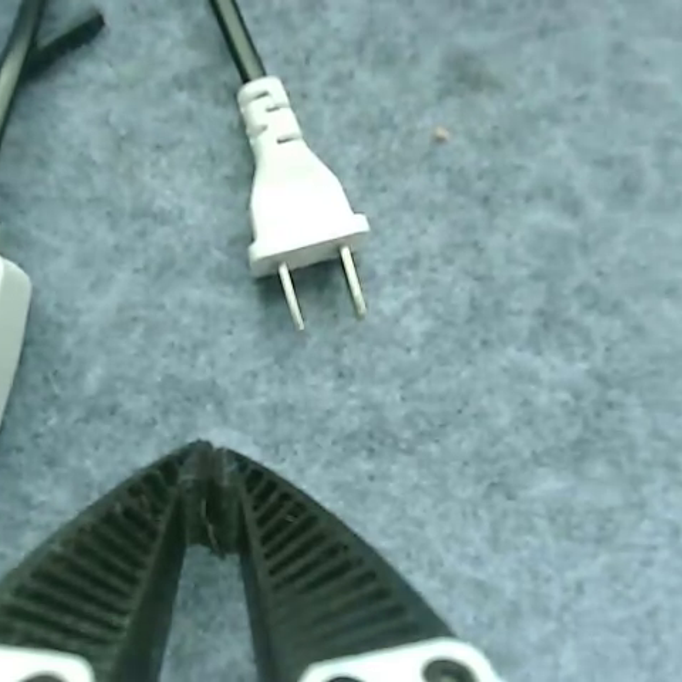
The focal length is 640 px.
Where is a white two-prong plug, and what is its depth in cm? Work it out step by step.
Position in the image: (307, 223)
Endpoints: (251, 205), (347, 198)
Size in the image = √((347 − 251)² + (205 − 198)²) = 96 px
Actual size ≈ 1.9 cm
Depth = focal length × actual size ÷ size in the image = 640 × 1.9 ÷ 96 = 12.7 cm
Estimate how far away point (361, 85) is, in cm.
13.9
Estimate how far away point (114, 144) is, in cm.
13.6
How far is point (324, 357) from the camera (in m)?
0.132
